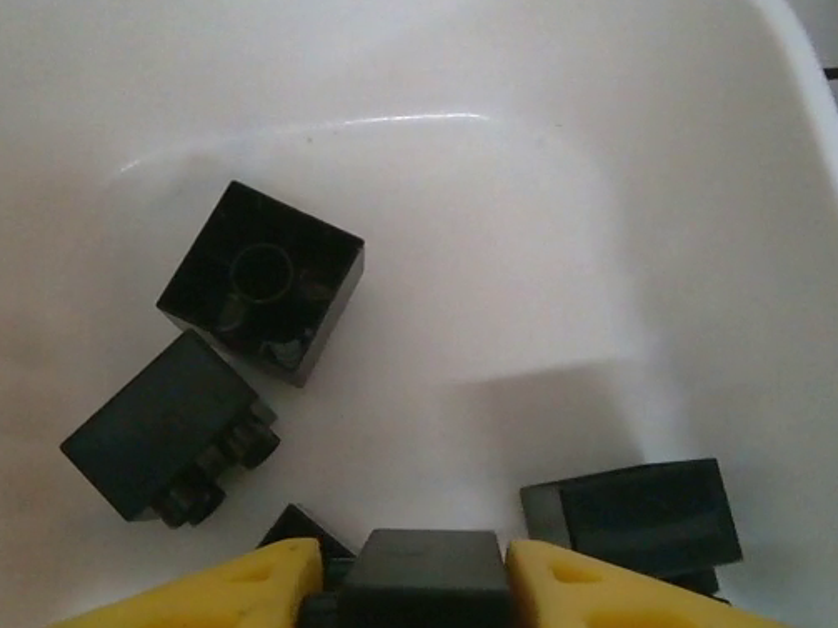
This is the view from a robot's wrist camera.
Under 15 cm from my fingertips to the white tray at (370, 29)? Yes.
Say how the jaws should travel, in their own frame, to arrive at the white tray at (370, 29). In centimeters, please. Left 0.8 cm, then up 6.8 cm, then forward 9.0 cm.
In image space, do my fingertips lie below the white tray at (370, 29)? Yes.
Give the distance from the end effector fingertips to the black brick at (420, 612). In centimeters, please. 2.3 cm.
